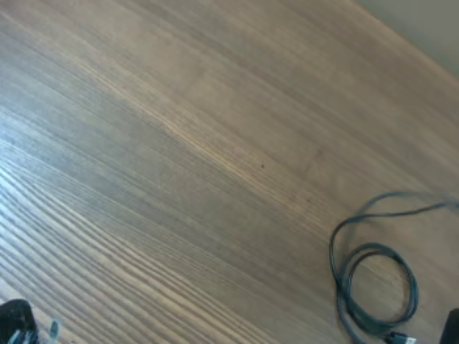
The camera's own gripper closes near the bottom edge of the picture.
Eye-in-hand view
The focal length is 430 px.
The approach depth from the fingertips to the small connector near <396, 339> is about 26 cm.
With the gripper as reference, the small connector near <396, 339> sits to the right.
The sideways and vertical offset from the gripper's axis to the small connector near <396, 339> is 16 cm to the right and 28 cm down.
